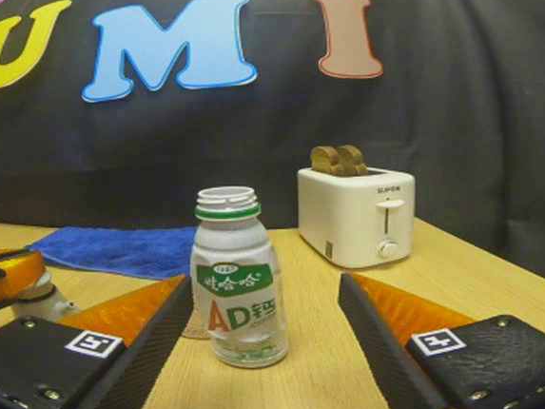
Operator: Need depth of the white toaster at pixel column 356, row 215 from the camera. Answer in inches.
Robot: 14.2
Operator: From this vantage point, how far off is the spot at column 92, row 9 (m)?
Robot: 0.393
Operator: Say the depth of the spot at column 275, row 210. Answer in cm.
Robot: 58.1
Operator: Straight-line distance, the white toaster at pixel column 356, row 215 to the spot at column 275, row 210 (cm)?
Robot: 24.4
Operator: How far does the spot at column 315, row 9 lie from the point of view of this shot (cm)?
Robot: 44.8
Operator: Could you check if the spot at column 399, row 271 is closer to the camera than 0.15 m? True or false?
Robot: False.
